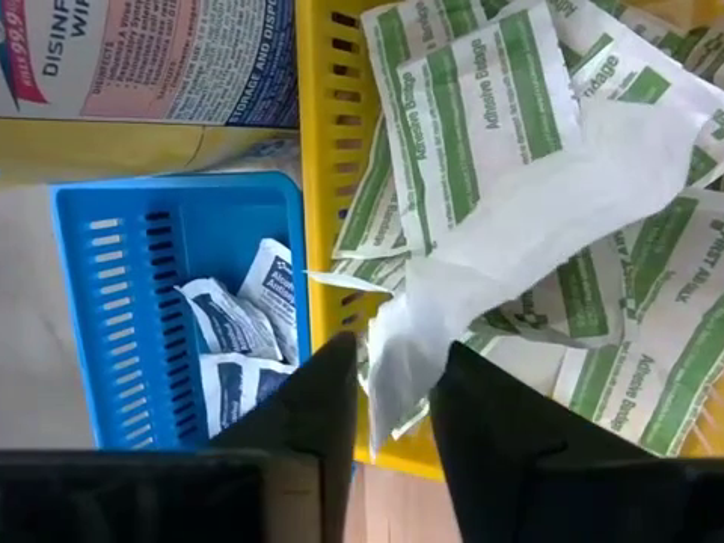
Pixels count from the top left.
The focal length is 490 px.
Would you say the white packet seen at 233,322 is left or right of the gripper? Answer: left
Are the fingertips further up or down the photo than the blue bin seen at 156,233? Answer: down
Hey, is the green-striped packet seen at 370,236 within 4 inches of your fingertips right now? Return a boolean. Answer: true
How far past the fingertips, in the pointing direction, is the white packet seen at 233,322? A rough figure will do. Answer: 11 centimeters
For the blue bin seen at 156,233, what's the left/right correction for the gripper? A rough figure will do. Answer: 10 centimeters left
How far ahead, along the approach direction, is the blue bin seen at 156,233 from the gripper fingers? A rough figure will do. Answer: 12 centimeters
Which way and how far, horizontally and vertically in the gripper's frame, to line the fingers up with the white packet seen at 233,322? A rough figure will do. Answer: 7 centimeters left and 4 centimeters down
